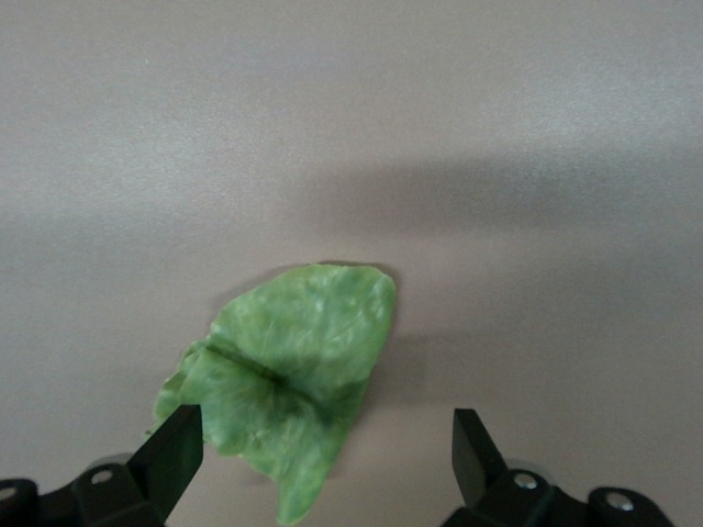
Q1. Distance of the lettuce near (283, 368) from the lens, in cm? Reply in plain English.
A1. Somewhere near 18.8 cm.

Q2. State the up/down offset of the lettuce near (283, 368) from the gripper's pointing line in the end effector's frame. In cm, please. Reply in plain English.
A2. That's 1.6 cm up, gripper frame.

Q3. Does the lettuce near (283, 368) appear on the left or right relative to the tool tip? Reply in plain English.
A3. That's left.

